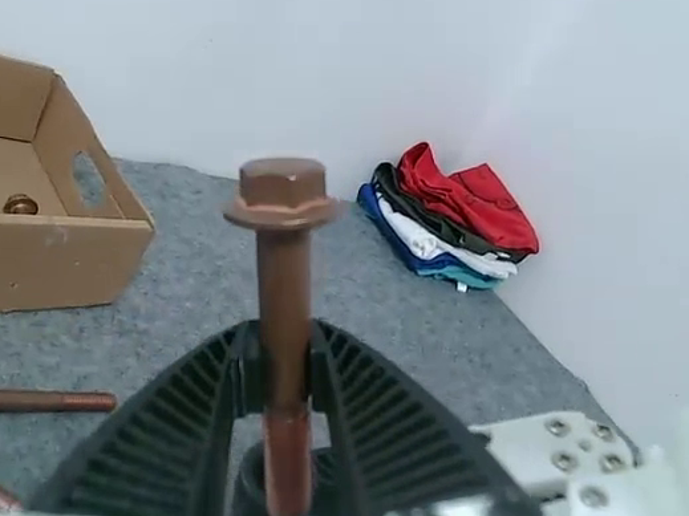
> What's the range from the camera to the surface at 185,411? (in mm) No need to be exact.
94 millimetres.
> What's the range from the camera to the surface at 452,12? (in mm) No need to be exact.
643 millimetres.
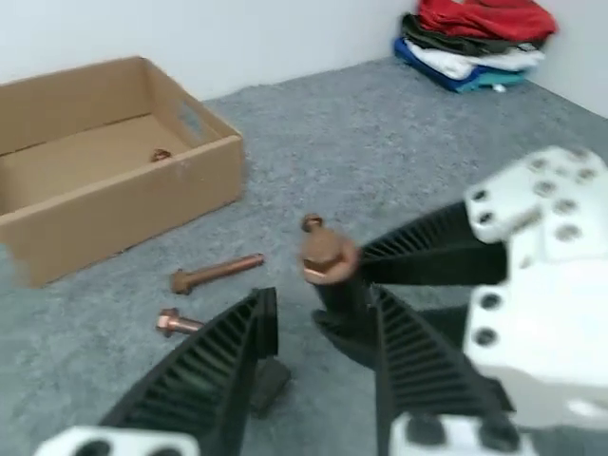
> What's the range from the camera to the surface at 67,105? (in mm) No need to be exact.
431 millimetres.
> What's the range from the camera to the surface at 328,103? (in mm) No need to be exact.
558 millimetres.
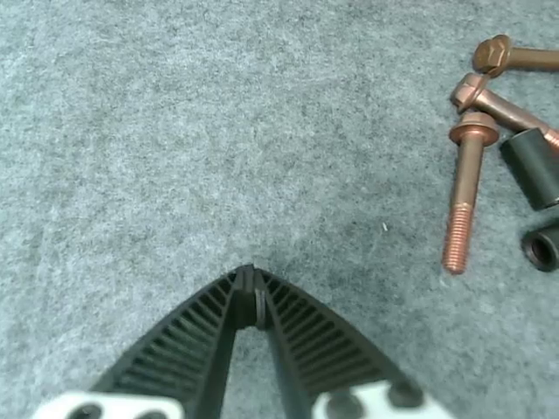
> What's the range from the camera to the surface at 31,266? (in mm) No need to be exact.
167 millimetres.
> What's the range from the camera to the surface at 265,150? (in mm) No need to be exact.
190 millimetres.
